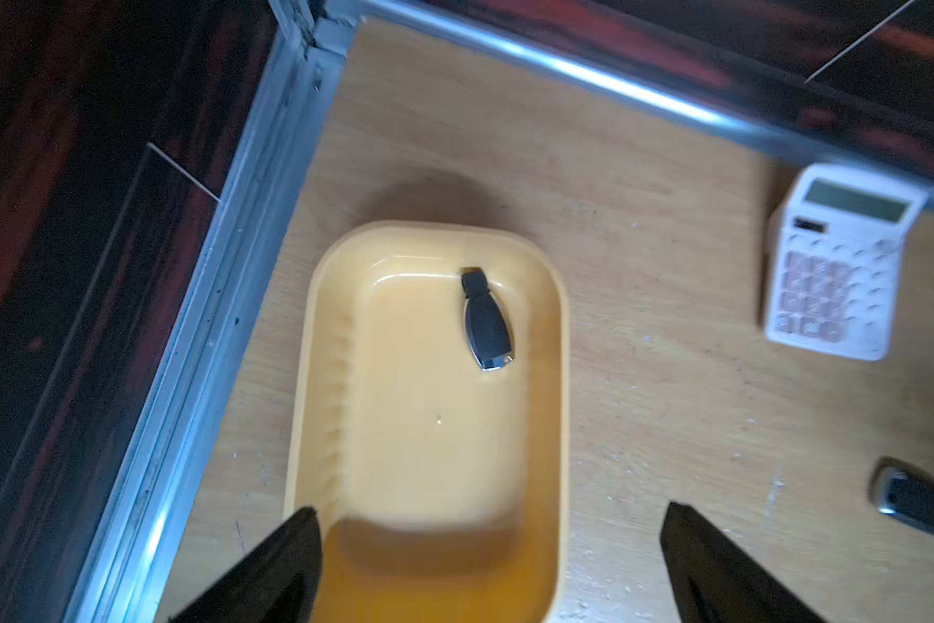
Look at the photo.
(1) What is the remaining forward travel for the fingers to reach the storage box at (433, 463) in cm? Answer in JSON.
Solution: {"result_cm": 13.6}
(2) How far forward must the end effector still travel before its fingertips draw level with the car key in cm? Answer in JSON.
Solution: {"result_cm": 18.8}
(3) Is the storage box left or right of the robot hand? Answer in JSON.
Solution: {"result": "left"}
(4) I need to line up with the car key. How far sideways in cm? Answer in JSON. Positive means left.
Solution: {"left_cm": 0.2}
